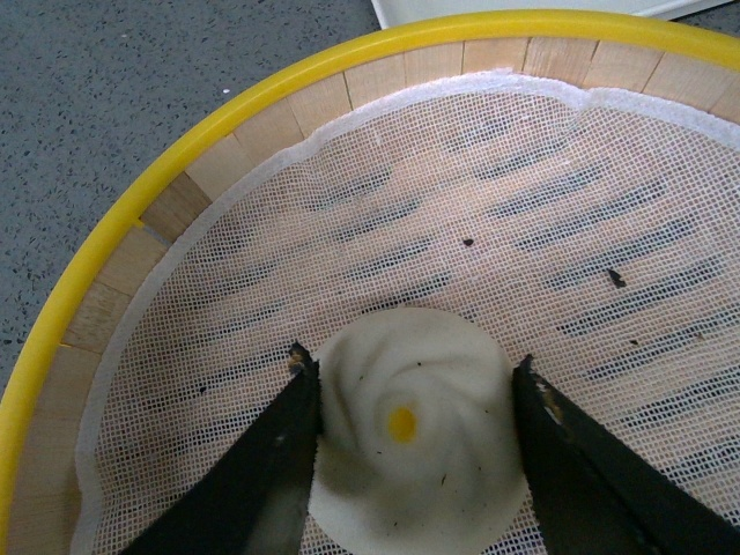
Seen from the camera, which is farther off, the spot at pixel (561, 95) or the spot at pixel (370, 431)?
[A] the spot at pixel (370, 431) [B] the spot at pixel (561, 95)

[B] the spot at pixel (561, 95)

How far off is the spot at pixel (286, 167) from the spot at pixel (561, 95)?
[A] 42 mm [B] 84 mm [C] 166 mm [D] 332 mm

[B] 84 mm

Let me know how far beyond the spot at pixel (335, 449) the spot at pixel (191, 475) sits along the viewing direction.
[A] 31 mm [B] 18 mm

[A] 31 mm

